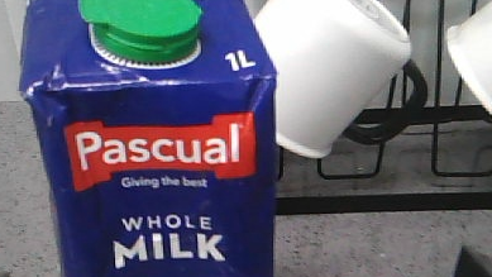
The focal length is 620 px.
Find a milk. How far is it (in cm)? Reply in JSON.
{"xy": [159, 151], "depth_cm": 18.2}
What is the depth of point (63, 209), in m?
0.185
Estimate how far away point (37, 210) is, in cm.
45.0
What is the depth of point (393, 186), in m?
0.446
